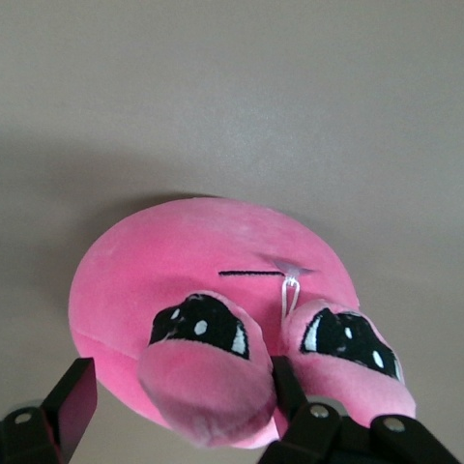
[INFO] the toy near [182, 316] up/down offset (gripper frame): 0.03m up
[INFO] the toy near [182, 316] z distance from camera: 0.15m
